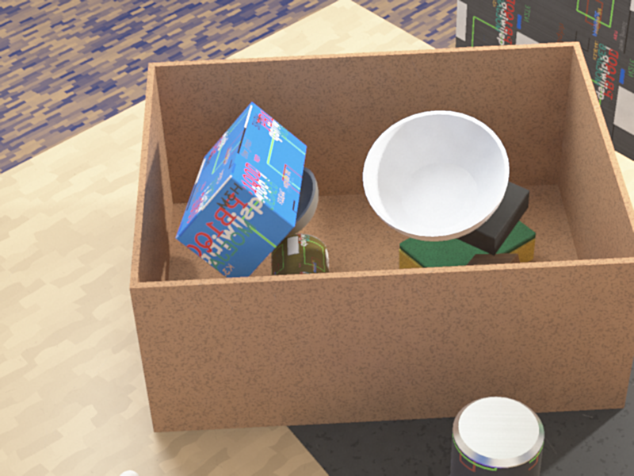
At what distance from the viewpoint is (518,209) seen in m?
1.18

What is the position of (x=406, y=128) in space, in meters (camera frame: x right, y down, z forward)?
(0.077, -0.094, 1.179)

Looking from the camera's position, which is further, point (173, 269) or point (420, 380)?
point (173, 269)

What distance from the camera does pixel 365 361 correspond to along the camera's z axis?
1111mm

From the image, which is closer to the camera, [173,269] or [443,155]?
[443,155]

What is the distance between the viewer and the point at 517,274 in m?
1.05

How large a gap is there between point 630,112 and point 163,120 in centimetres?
65.7

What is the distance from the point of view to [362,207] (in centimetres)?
136.2

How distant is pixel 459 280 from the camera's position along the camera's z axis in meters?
1.05

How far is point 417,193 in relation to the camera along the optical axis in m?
1.18

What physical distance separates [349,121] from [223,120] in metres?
0.12

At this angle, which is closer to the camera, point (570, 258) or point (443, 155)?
point (443, 155)

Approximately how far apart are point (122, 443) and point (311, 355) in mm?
185

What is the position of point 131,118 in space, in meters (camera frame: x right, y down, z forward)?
(-0.202, -0.130, 1.490)

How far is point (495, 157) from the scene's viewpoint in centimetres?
115.8

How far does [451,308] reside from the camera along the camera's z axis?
1074mm

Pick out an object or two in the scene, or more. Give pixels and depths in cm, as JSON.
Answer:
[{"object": "box", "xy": [244, 195], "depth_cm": 106.4}]

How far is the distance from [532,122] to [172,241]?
1.208 feet
